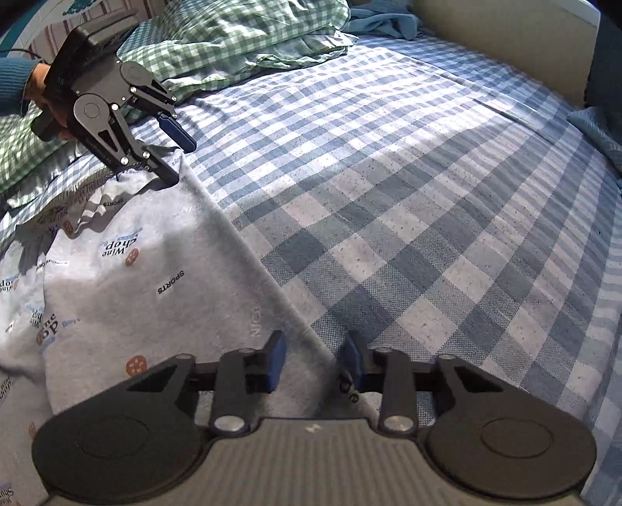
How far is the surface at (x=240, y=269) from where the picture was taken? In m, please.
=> Estimated at 0.202 metres.
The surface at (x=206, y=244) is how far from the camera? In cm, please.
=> 21.7 centimetres or so.
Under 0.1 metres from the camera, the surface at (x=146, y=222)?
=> no
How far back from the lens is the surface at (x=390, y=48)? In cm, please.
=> That's 46.5 centimetres.
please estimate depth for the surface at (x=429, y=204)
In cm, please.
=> Approximately 22.3 centimetres.
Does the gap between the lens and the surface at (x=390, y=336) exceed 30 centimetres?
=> no
